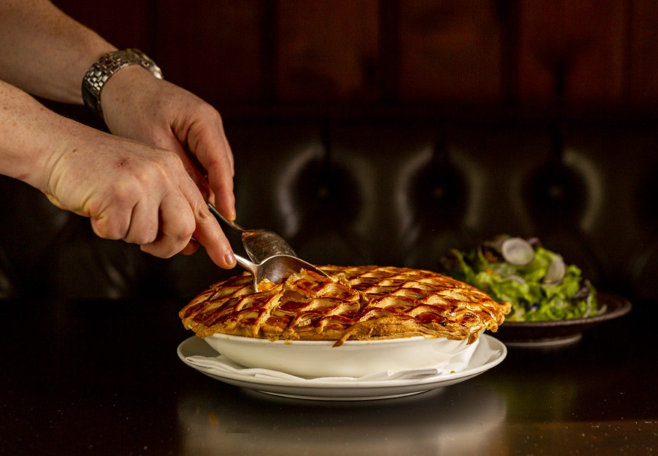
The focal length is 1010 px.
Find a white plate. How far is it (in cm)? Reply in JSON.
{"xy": [351, 390], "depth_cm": 78.2}
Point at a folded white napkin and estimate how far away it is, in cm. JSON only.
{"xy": [272, 374], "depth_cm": 80.2}
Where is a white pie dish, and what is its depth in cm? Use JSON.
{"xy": [342, 355], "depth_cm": 79.5}
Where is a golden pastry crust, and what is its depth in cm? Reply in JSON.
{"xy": [345, 305], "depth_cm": 83.2}
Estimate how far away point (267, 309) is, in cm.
82.5
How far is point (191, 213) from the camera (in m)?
0.845
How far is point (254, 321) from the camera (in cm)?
81.3
